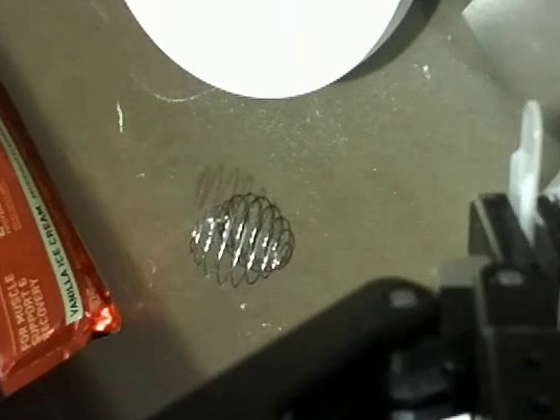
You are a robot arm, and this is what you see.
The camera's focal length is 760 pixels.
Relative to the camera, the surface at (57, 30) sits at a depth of 0.511 meters.
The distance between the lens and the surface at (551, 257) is 0.139 meters.
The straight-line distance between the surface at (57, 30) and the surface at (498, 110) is 0.293 meters.
